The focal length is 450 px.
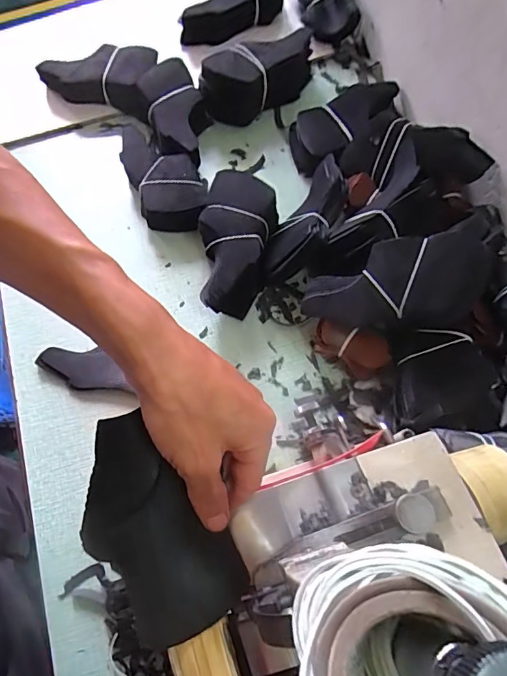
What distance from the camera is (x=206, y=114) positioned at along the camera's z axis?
0.620 m

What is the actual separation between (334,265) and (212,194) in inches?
6.03

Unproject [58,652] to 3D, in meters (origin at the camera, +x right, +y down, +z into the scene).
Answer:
(-0.173, 0.280, 0.357)

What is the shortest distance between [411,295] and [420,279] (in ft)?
0.050

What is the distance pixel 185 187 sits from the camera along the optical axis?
1.764 feet

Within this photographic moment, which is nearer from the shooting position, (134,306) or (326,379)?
(134,306)

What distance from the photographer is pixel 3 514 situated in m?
0.399

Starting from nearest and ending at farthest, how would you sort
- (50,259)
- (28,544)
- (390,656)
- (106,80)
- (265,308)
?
(390,656)
(50,259)
(28,544)
(265,308)
(106,80)

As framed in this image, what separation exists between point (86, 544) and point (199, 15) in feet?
2.281

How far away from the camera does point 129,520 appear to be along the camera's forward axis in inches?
10.04

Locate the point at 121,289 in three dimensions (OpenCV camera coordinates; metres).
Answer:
(-0.071, -0.024, 0.234)

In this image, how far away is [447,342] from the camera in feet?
1.454

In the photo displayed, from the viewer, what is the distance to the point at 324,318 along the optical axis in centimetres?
47.0

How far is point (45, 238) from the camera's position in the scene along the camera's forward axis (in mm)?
228

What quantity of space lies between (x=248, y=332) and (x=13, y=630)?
1.208 feet

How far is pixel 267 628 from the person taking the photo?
0.864 feet

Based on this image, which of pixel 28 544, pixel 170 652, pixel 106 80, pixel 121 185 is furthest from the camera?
pixel 121 185

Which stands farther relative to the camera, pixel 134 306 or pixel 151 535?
pixel 151 535

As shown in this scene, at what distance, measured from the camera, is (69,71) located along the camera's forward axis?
0.597m

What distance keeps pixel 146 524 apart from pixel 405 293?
0.993ft

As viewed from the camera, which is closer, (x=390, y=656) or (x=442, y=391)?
(x=390, y=656)

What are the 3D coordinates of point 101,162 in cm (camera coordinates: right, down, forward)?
(-22.7, -25.4, 66.7)

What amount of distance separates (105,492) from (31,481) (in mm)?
213
